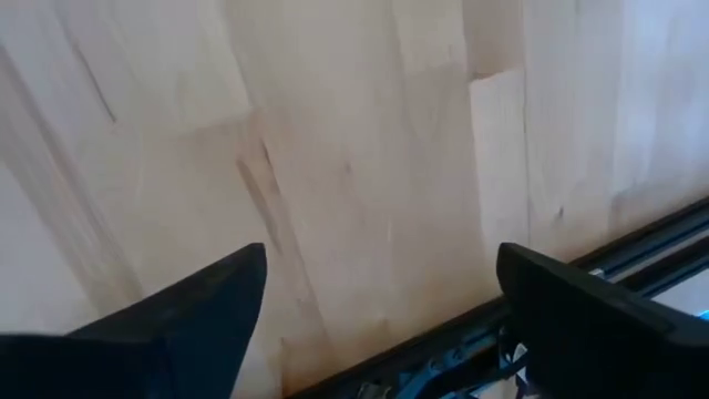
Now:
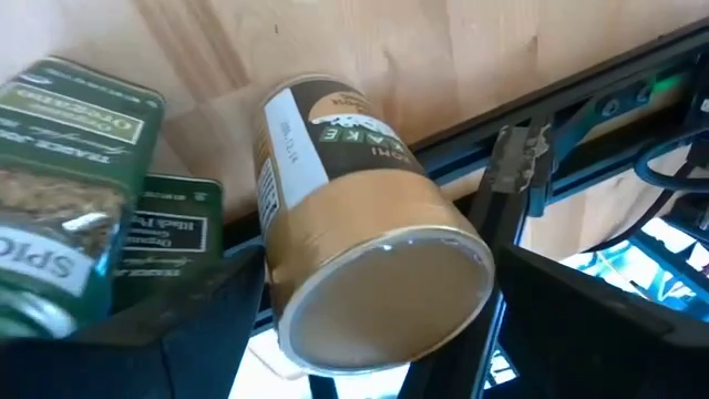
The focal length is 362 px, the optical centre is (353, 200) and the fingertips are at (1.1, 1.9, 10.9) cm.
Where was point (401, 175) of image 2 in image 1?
out of view
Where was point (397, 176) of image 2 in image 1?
out of view
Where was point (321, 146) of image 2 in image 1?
out of view
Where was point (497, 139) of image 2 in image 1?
[358, 394]
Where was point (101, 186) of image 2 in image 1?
out of view
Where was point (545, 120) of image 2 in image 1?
[390, 381]
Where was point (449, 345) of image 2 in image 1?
out of view
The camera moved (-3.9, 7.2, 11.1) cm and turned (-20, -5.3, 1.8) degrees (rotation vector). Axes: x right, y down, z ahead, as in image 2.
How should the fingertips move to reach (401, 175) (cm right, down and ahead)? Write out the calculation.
In image 1: out of view, so can't triangulate
Depth ≈ 9.4 cm
Right of the camera = (x − centre x) × depth ÷ focal length = (401 − 353) × 9.4 ÷ 362 = 1.2 cm
Down from the camera = (y − centre y) × depth ÷ focal length = (175 − 200) × 9.4 ÷ 362 = -0.6 cm
From the fingertips = (right, down, depth) − fingertips = (1.2, -0.6, 9.4) − (1.1, 1.9, 10.9) = (0.1, -2.5, -1.5) cm
Between the fingers? no
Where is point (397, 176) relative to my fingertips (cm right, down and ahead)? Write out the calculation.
In image 1: out of view, so can't triangulate
Depth ≈ 9.3 cm
Right of the camera = (x − centre x) × depth ÷ focal length = (397 − 353) × 9.3 ÷ 362 = 1.1 cm
Down from the camera = (y − centre y) × depth ÷ focal length = (176 − 200) × 9.3 ÷ 362 = -0.6 cm
From the fingertips = (right, down, depth) − fingertips = (1.1, -0.6, 9.3) − (1.1, 1.9, 10.9) = (0.0, -2.5, -1.6) cm
Between the fingers? no
